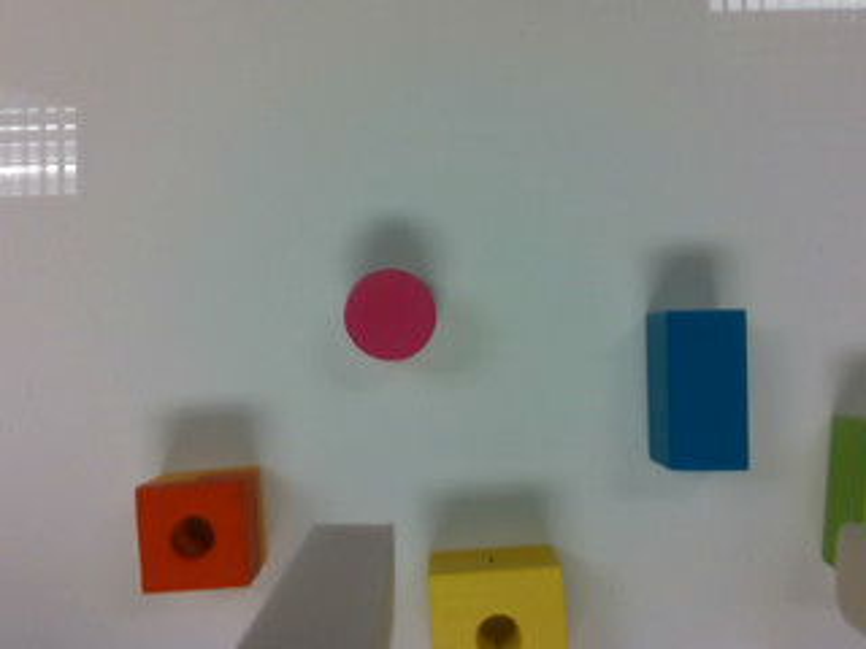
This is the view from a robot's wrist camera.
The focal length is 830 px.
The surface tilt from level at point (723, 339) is 1 degree.
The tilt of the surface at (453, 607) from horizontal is 3 degrees.
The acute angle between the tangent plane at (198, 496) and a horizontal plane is 3 degrees.
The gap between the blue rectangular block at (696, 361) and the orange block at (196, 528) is 153 millimetres.
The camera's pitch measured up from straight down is 1 degree.
